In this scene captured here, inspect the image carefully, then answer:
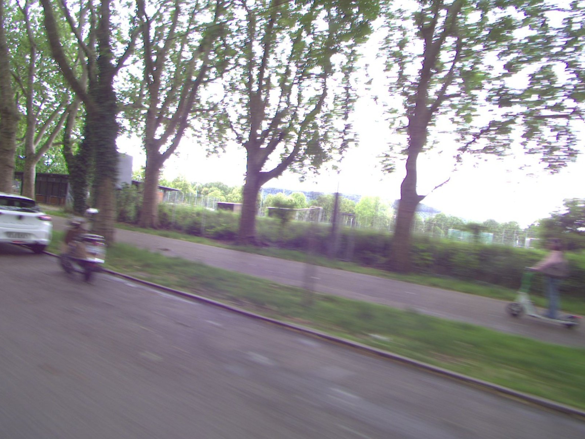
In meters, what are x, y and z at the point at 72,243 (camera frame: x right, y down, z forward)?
(-4.49, 0.46, 7.35)

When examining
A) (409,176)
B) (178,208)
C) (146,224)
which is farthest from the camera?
(178,208)

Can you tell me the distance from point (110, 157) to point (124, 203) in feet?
46.6

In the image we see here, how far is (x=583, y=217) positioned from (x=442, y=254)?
10021 mm

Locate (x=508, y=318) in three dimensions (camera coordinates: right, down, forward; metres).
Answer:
(4.86, 2.14, 8.05)

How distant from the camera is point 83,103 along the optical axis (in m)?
10.2

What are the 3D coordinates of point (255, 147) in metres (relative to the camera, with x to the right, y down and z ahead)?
(-1.74, -3.22, 16.83)

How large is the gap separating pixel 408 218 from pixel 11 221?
11.8m

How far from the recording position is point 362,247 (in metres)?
16.7

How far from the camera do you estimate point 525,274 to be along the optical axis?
1305 centimetres

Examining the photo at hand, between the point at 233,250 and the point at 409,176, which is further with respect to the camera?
the point at 233,250

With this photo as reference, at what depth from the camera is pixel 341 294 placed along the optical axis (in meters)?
8.62

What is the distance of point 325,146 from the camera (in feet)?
23.5

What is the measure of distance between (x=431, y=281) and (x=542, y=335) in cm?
492

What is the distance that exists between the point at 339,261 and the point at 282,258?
243cm

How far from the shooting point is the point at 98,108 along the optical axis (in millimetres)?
10554

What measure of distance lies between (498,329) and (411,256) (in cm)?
653

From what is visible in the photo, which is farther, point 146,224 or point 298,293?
point 146,224

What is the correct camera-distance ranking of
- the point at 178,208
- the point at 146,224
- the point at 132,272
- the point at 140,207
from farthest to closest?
the point at 178,208 → the point at 140,207 → the point at 146,224 → the point at 132,272

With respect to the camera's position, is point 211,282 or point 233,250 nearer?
point 211,282

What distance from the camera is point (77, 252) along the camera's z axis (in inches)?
258

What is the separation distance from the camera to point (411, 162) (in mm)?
13029

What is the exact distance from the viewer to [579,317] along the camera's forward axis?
7.64 m
